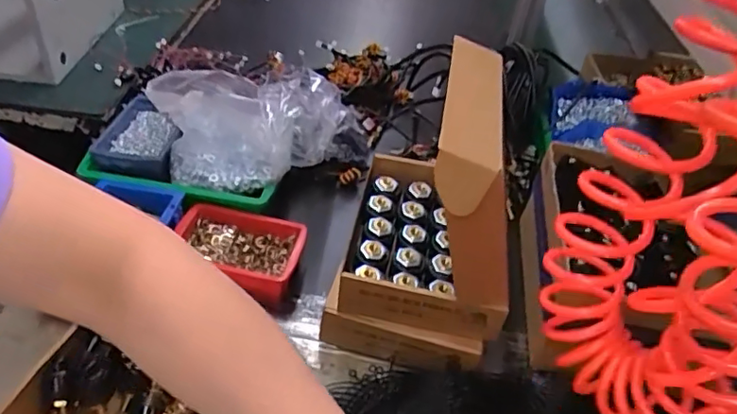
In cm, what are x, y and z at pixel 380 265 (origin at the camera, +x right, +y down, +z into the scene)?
(1.3, 6.3, 61.7)

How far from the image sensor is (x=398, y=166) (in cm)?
72.6

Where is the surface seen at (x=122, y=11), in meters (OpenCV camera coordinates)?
(-0.515, -0.408, 1.186)

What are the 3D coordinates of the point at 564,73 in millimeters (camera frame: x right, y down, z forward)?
(354, -241, 1024)

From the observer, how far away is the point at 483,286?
55.3 cm

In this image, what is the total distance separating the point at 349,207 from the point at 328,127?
0.466ft

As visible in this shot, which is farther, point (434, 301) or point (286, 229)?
point (286, 229)

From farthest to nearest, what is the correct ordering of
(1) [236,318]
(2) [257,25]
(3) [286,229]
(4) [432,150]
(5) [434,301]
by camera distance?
(2) [257,25] → (4) [432,150] → (3) [286,229] → (5) [434,301] → (1) [236,318]

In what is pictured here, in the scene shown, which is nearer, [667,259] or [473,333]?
[667,259]

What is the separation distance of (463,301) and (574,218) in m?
0.14

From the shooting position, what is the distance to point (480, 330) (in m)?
0.58

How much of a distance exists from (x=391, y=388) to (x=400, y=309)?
0.266 feet

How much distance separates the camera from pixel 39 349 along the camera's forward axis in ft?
1.96

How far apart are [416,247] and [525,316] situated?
0.887ft

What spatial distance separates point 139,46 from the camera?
1.18 meters

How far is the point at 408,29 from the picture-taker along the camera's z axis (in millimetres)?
1506

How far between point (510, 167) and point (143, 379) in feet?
1.90

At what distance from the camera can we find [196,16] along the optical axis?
120.1 centimetres

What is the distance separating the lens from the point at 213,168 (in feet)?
2.34

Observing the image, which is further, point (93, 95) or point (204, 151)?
point (93, 95)

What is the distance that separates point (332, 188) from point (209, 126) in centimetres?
22.2

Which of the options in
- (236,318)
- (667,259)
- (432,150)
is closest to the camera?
(236,318)

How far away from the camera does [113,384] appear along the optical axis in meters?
0.52
